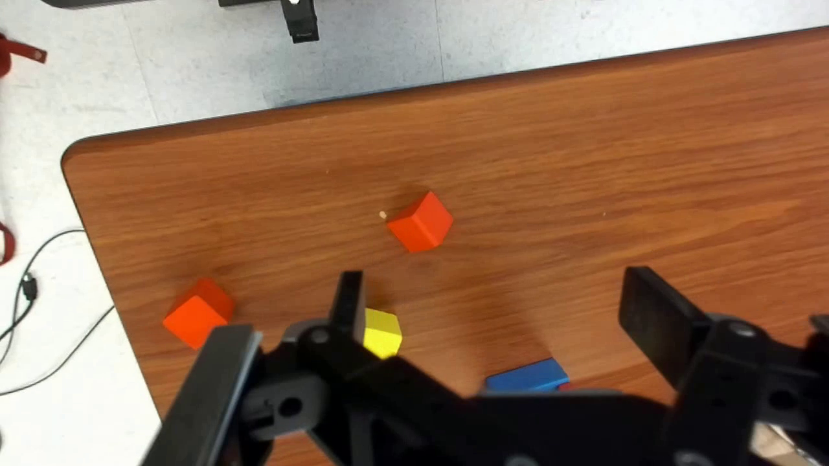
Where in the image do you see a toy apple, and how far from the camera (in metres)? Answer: This image doesn't seem to have a toy apple in it.
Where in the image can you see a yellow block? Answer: [384, 333]
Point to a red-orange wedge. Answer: [421, 222]
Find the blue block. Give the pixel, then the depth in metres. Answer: [528, 376], 0.382 m
